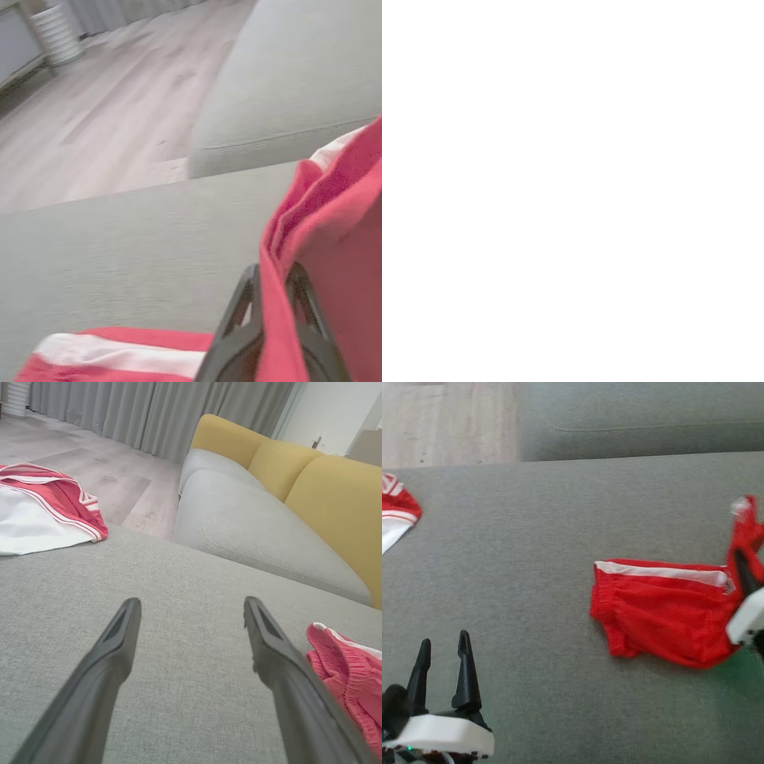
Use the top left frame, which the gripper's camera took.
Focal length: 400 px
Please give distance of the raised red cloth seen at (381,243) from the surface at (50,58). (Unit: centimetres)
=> 343.4 centimetres.
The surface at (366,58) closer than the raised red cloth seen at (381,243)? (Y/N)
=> N.
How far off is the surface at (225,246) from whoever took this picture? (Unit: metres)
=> 0.297 metres.
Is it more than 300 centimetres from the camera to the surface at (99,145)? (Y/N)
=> N.
